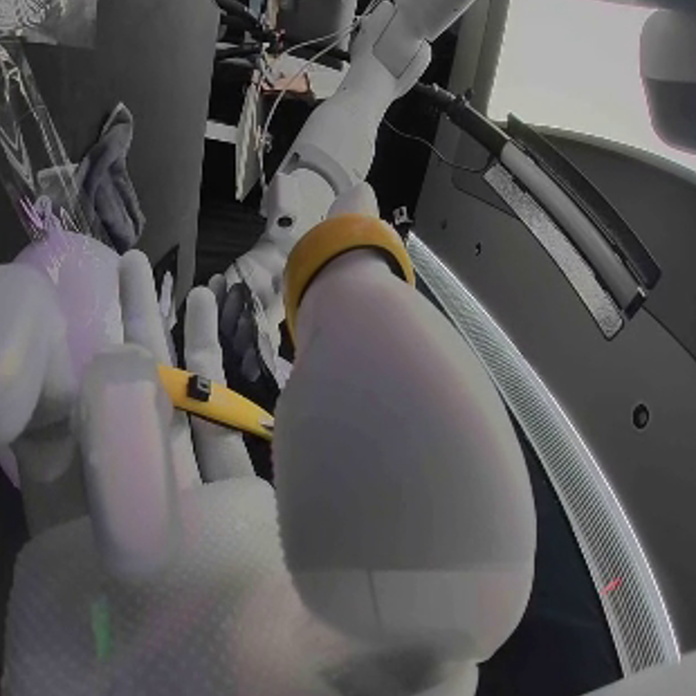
> closest to cam between the point at (533, 284) and the point at (108, 266)?
point at (108, 266)
> The point at (77, 207) is how far from the camera? Answer in millimetres. Leave out the unit.
132
> So how far away from us is the point at (156, 151) in this picture? Answer in millimetres. Leave out the unit.
378
> How much distance separates the camera from the point at (77, 216)? Answer in millimetres. Leave out the unit.
133
> Let me know the depth of the point at (75, 263). Answer in millimetres. Leave out the unit.
128
> How far into the scene is the point at (16, 499), counting from the camera? Answer in millimetres. Leave out the unit.
159
> If you stretched a string from the point at (16, 499) straight to the point at (108, 266), how long would it be? Answer in millimetres. Leave out the unit.
235
